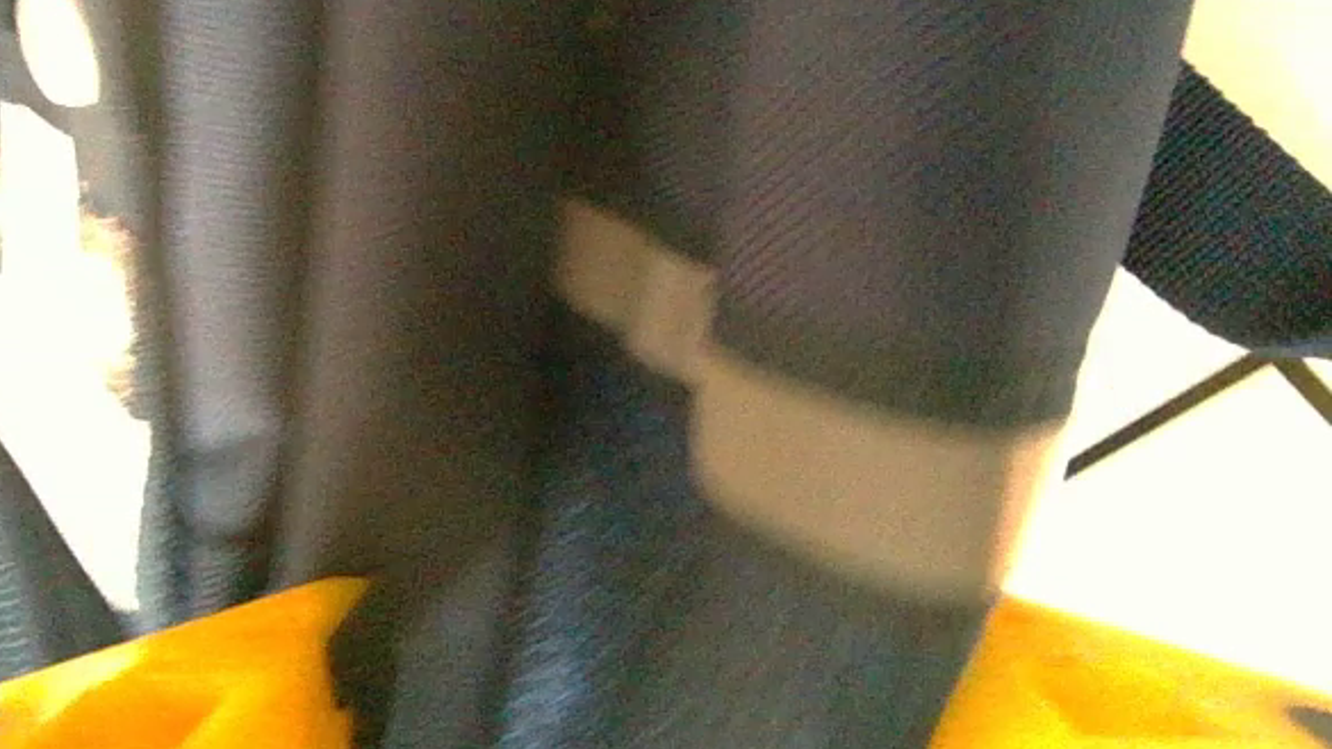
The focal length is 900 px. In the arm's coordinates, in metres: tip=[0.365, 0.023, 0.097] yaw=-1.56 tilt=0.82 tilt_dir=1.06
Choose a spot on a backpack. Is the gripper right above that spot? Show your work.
Backpack: at (786, 76)
Going straight down, the gripper lands at: (622, 621)
Gap right in the picture ~ 0.024 m
Gap up in the picture ~ 0.053 m
Picture right, in the arm's axes = (cos(yaw), sin(yaw)) = (cos(-1.56), sin(-1.56)) = (0.011, -1.000)
Picture up, in the arm's axes = (-sin(yaw), cos(yaw)) = (1.000, 0.011)
Move = gap right * picture right + gap up * picture up = 0.024 * (0.011, -1.000) + 0.053 * (1.000, 0.011) = (0.053, -0.023) m
Target = tip + move = (0.365, 0.023) + (0.053, -0.023) = (0.418, 0.000) m
Length of the move = sqrt(0.053**2 + (-0.023)**2) = 0.058 m
Lined up (within 0.02 m)? 0.058 >= 0.02, so no
